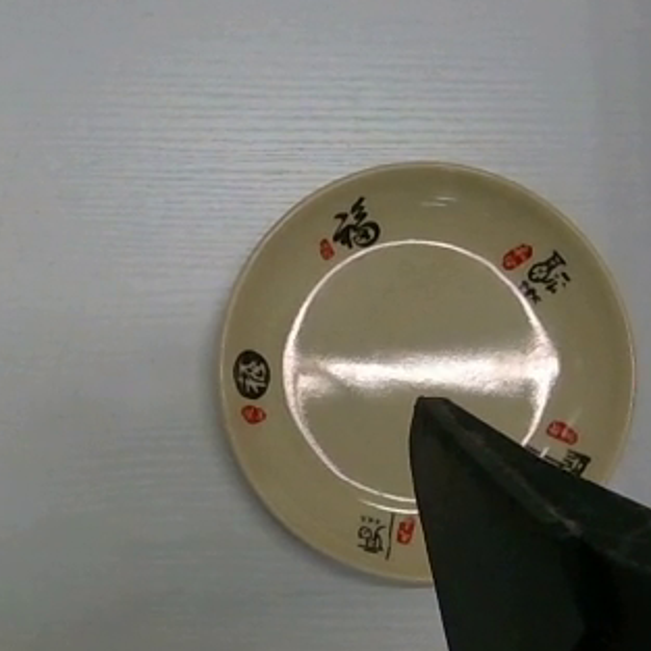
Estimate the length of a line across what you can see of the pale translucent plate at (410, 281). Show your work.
Real size ≈ 15.1 cm
Edges: (237, 461), (600, 258)
Apparent size = √((600 − 237)² + (461 − 258)²) = 416 px
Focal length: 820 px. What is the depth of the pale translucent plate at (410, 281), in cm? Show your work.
Depth = focal length × real size ÷ apparent size = 820 × 15.1 ÷ 416 = 29.8 cm
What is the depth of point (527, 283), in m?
0.305
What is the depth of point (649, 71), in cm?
31.8
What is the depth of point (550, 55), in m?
0.318
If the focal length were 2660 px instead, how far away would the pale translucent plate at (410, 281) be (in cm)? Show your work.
Depth = focal length × real size ÷ apparent size = 2660 × 15.1 ÷ 416 = 96.6 cm
